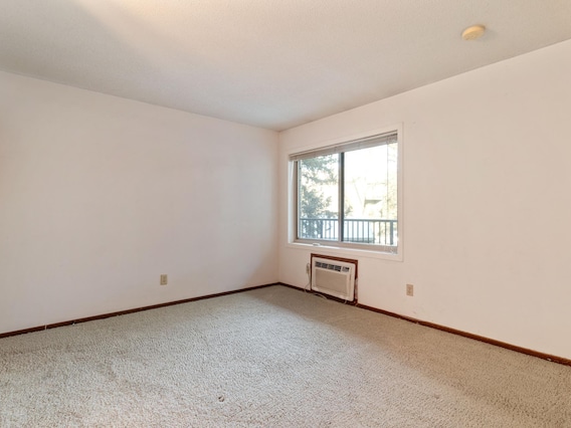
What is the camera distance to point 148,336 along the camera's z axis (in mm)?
2686

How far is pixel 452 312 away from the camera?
2900mm

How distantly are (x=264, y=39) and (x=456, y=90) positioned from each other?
5.95 feet

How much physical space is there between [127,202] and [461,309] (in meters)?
3.48

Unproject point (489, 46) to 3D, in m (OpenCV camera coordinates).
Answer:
(1.51, -1.25, 2.39)

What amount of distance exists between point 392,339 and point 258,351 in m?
1.16

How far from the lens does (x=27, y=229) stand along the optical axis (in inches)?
108

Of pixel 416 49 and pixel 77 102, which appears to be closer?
pixel 416 49

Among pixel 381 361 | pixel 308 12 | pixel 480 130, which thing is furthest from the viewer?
pixel 480 130

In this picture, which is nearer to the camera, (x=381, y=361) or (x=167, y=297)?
(x=381, y=361)

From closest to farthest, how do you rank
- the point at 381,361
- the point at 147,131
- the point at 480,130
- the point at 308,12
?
the point at 308,12 → the point at 381,361 → the point at 480,130 → the point at 147,131

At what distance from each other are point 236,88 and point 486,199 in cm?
249

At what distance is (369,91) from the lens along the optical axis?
10.6 ft

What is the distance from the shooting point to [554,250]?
2.39m

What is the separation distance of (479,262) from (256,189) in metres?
2.83

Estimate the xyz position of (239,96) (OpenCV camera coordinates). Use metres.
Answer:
(-0.50, -1.26, 3.31)

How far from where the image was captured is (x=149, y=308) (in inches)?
135

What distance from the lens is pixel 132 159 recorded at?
3.34 meters

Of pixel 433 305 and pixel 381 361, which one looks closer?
pixel 381 361

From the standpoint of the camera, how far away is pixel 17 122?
269 centimetres

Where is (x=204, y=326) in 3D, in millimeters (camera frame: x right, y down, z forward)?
(-783, 1077, 2955)

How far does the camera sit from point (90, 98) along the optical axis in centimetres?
308

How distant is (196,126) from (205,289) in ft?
6.84
